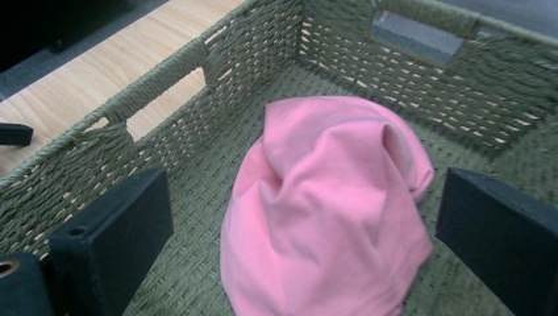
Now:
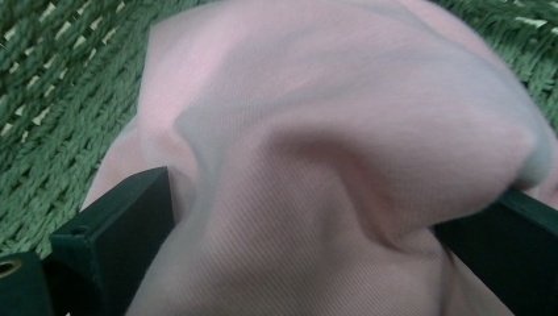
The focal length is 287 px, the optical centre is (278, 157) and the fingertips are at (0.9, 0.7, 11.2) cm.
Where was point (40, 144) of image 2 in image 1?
[207, 148]
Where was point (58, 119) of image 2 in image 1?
[215, 138]
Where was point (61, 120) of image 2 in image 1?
[217, 139]
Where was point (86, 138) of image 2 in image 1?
[229, 148]
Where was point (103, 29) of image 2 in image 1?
[241, 103]
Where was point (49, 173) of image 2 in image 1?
[212, 161]
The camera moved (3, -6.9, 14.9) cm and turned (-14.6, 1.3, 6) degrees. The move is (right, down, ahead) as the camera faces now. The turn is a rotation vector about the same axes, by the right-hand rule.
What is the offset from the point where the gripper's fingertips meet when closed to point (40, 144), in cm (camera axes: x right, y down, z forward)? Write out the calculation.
In image 1: (207, 148)
Lens distortion: small
Without the rotation = (207, 148) rotated by (14.6, -1.3, -6) degrees = (193, 81)
Disparity in x = 193 - 40 = 153 px
Pixels from centre = 193 - 278 = -85 px
Depth = (focal length * move right - pixels from centre * move ahead) / disparity = (287 * 3 - (-85) * 14.9) / 153 = (861 - (-1266.5)) / 153 = 2127.5 / 153 = 13.9 cm
Right of the camera: about -11.7 cm
Down from the camera: about -0.7 cm
Offset = (right, down, depth) - fingertips = (-11.7, -0.7, 13.9) - (0.9, 0.7, 11.2) = (-12.6, -1.4, 2.7) cm
Is that point where the fingertips would close? no
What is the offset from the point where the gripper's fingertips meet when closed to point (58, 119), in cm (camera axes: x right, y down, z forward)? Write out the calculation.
In image 1: (215, 138)
Lens distortion: small
Without the rotation = (215, 138) rotated by (14.6, -1.3, -6) degrees = (199, 69)
Disparity in x = 199 - 58 = 141 px
Pixels from centre = 199 - 278 = -79 px
Depth = (focal length * move right - pixels from centre * move ahead) / disparity = (287 * 3 - (-79) * 14.9) / 141 = (861 - (-1177.1)) / 141 = 2038.1 / 141 = 14.5 cm
Right of the camera = (x - centre x) * depth / focal length = (58 - 278) * 14.5 / 287 = -11.1 cm
Down from the camera = (y - centre y) * depth / focal length = (119 - 157) * 14.5 / 287 = -1.9 cm
Offset = (right, down, depth) - fingertips = (-11.1, -1.9, 14.5) - (0.9, 0.7, 11.2) = (-12.0, -2.6, 3.3) cm
Is that point where the fingertips would close? no
